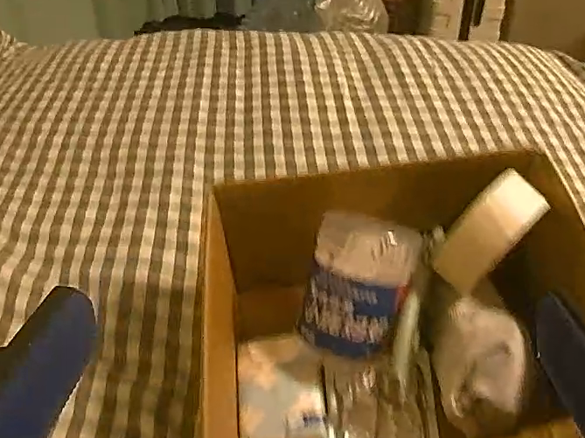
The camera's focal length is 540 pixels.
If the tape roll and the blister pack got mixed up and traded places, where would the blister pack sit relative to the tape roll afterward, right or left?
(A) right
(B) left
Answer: A
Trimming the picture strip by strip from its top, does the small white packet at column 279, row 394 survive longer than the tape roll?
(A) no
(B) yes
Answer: B
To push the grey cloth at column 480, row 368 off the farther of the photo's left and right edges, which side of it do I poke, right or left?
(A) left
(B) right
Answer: B
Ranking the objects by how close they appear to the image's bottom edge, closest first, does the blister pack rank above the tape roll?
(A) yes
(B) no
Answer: A
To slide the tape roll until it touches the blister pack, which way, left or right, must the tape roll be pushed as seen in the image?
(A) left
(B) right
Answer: A
